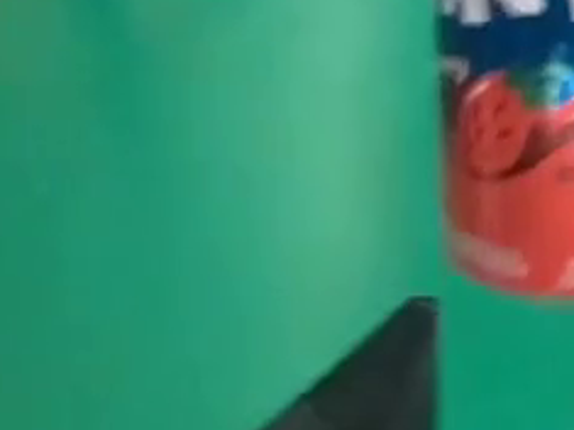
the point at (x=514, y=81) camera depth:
16.7 centimetres.
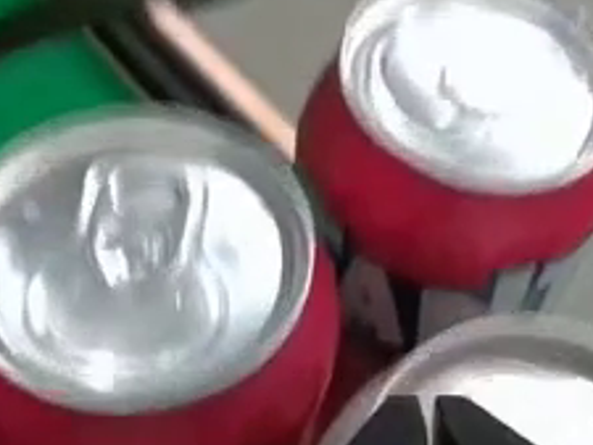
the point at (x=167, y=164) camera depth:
14.0 centimetres.
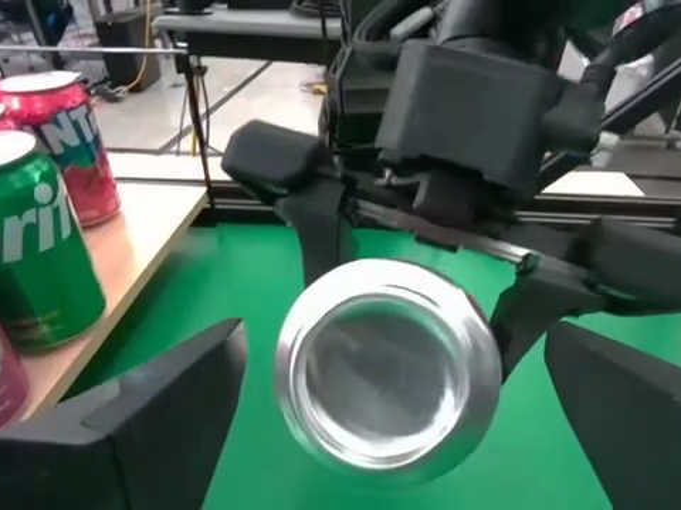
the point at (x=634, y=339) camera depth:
35.7 centimetres.
